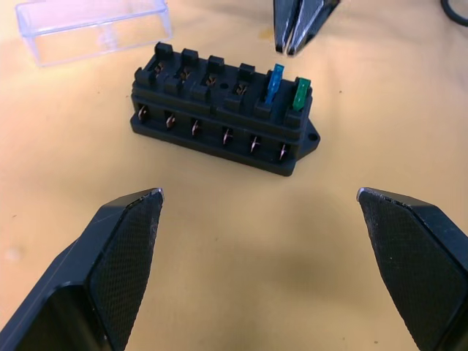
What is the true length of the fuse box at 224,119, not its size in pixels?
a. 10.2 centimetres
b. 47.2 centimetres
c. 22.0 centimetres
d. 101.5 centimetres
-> a. 10.2 centimetres
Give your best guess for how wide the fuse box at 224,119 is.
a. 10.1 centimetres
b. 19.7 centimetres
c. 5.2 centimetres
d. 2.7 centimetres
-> c. 5.2 centimetres
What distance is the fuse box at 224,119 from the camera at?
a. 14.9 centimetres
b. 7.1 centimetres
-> a. 14.9 centimetres
